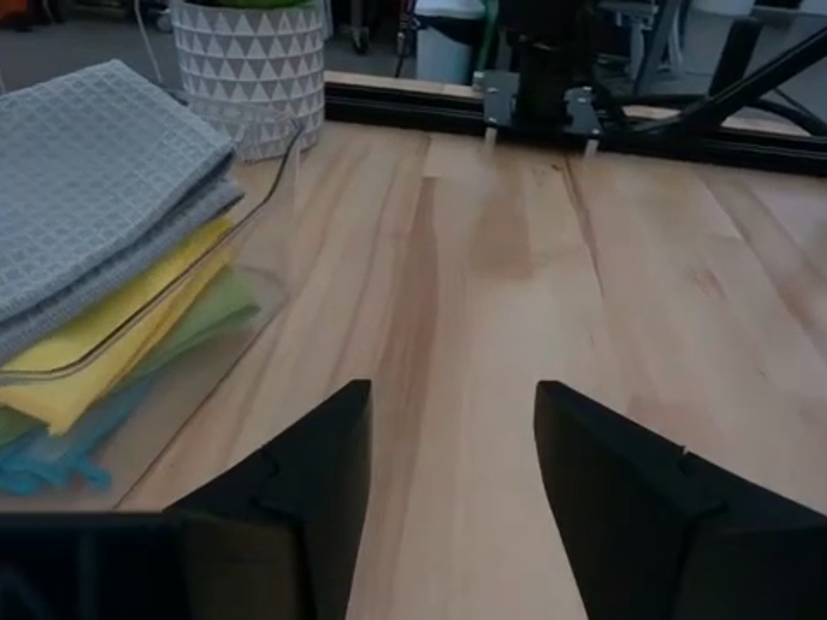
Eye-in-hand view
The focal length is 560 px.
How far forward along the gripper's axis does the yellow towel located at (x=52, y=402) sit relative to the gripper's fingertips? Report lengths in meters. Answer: The yellow towel located at (x=52, y=402): 0.088 m.
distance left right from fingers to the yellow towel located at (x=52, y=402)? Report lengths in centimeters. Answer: Should be 14.7 cm left.
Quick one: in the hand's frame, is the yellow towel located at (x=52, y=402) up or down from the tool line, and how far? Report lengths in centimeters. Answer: The gripper should go 4.6 cm down.
